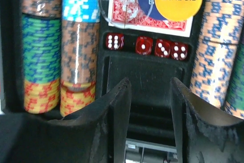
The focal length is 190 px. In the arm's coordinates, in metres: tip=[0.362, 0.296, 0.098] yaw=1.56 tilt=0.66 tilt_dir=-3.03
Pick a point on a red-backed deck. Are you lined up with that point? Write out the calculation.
Red-backed deck: pixel (114, 16)
Spot straight below the gripper: (157, 59)
Error right in the image: about -0.046 m
Error up in the image: about 0.050 m
Image right, in the arm's axes = (cos(yaw), sin(yaw)) = (cos(1.56), sin(1.56)) = (0.011, 1.000)
Image up, in the arm's axes = (-sin(yaw), cos(yaw)) = (-1.000, 0.011)
Move = error right * image right + error up * image up = -0.046 * (0.011, 1.000) + 0.050 * (-1.000, 0.011) = (-0.051, -0.045) m
New position = tip + move = (0.362, 0.296) + (-0.051, -0.045) = (0.311, 0.251) m
Length of the move = sqrt((-0.051)^2 + (-0.045)^2) = 0.068 m
Lined up (within 0.02 m)? 0.068 >= 0.02, so no
